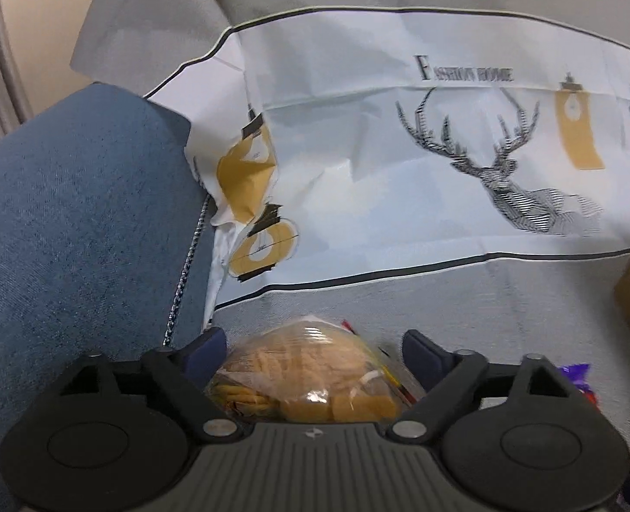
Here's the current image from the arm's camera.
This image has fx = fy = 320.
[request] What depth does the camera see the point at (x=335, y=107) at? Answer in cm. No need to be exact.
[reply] 29
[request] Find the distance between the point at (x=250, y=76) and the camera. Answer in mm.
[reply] 243
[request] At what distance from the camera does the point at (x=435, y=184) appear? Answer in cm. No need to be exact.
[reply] 29
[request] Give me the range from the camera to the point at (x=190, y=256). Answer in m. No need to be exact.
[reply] 0.22
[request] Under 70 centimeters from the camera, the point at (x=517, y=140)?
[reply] Yes
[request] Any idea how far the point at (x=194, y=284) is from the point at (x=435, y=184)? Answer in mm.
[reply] 229
